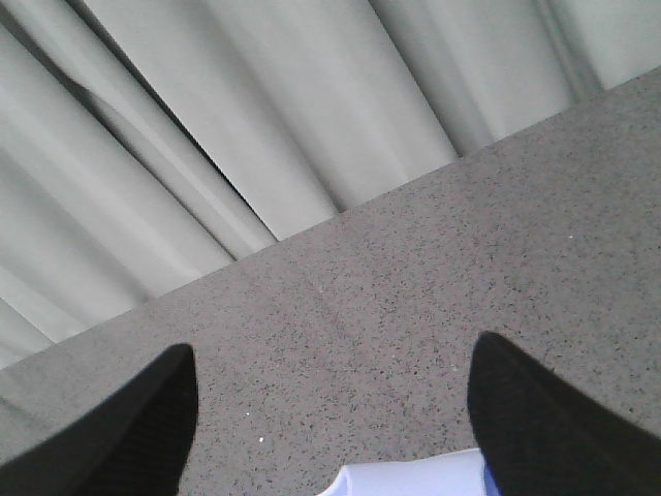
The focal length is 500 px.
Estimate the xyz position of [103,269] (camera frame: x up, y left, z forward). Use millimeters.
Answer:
(-49, 357, 789)

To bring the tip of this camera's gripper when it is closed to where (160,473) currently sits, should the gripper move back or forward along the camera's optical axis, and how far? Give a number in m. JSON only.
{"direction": "back", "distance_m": 0.024}

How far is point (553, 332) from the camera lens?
0.373m

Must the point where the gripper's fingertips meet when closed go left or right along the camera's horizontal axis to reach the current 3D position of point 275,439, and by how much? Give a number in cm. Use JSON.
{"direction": "left", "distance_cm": 5.2}

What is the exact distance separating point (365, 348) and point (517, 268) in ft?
0.500

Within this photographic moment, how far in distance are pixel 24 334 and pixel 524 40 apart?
2.919ft

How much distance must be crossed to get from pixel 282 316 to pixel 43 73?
403mm

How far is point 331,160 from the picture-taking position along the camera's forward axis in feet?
2.182

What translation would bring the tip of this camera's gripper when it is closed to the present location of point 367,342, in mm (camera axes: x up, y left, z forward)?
(-66, -30, 352)

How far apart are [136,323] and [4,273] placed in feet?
0.716

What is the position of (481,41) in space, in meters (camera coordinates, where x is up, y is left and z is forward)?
(0.208, -0.157, 0.542)

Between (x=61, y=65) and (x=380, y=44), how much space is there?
373 millimetres

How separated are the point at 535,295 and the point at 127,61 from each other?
0.506m

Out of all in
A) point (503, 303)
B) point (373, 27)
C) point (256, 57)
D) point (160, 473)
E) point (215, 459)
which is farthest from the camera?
point (256, 57)

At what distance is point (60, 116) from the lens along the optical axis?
2.032ft

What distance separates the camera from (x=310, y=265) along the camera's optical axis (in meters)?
0.622

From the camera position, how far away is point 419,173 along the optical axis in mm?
639

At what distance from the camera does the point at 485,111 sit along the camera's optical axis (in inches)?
23.23

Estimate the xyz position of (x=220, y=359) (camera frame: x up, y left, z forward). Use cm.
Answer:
(-13.9, 13.0, 57.8)

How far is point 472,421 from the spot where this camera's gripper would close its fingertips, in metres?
0.035

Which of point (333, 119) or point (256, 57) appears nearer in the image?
point (256, 57)

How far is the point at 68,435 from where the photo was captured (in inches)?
3.05

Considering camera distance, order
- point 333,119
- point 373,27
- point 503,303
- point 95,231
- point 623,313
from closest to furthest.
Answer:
1. point 623,313
2. point 503,303
3. point 373,27
4. point 333,119
5. point 95,231

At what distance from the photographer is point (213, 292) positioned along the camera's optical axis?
0.708 m

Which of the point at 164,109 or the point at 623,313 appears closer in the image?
the point at 623,313

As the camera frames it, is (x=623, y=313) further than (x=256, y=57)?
No

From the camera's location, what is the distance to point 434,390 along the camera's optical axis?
39.0 cm
